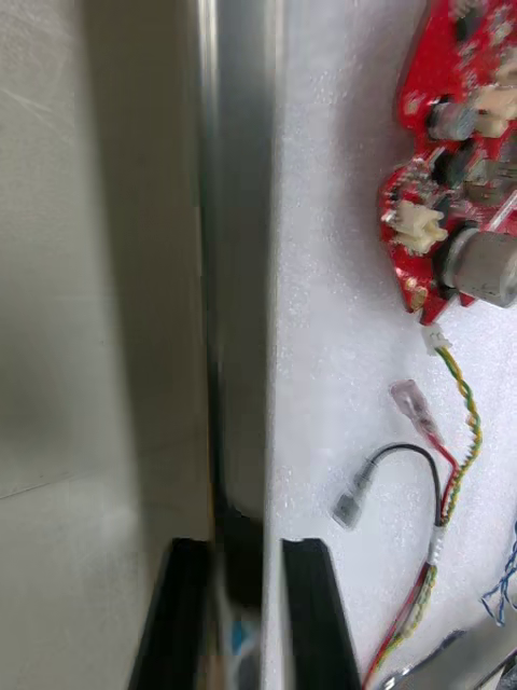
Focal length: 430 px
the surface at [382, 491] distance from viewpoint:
16.6 cm
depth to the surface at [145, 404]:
9.9 cm
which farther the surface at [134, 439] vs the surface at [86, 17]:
the surface at [134, 439]
